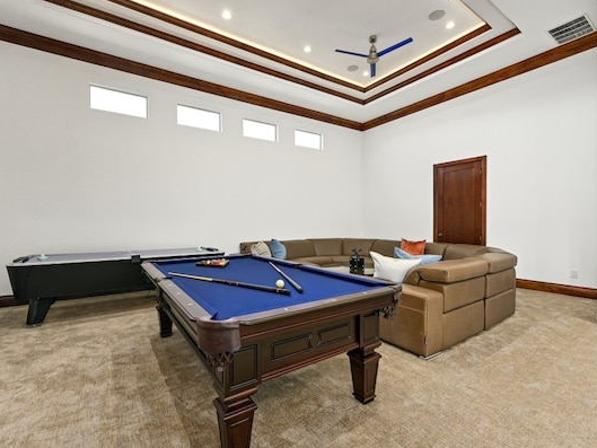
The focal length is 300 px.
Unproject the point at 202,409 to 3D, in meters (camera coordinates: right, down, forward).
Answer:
(-0.60, 1.17, 1.92)

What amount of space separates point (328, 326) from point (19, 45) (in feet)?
18.1

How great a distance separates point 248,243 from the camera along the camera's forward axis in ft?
18.9

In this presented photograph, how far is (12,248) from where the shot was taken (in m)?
4.11

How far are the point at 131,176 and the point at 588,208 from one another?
6.90m

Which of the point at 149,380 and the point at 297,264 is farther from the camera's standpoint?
the point at 297,264

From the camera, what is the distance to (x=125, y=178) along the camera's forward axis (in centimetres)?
484

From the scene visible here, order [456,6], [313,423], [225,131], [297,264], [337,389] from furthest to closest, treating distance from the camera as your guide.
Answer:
1. [225,131]
2. [456,6]
3. [297,264]
4. [337,389]
5. [313,423]

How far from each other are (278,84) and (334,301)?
5021 mm

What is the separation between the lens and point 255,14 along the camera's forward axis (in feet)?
13.0

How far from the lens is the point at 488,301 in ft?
10.3

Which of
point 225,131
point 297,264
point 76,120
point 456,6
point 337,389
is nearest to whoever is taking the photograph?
point 337,389

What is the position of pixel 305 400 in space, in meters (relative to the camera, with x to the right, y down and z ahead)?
(0.05, 1.17, 2.01)

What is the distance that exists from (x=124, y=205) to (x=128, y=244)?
1.99 feet

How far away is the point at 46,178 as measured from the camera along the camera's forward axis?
14.1 ft

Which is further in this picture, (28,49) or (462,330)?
(28,49)

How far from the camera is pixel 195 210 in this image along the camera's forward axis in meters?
5.47

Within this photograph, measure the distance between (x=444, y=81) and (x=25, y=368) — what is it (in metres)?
6.82

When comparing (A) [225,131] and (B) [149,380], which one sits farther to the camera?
(A) [225,131]

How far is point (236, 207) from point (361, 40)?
140 inches

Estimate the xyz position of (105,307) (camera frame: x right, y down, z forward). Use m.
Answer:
(-2.63, 1.14, 4.17)

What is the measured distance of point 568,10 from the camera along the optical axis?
357 cm

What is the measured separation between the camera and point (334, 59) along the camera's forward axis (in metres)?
5.16
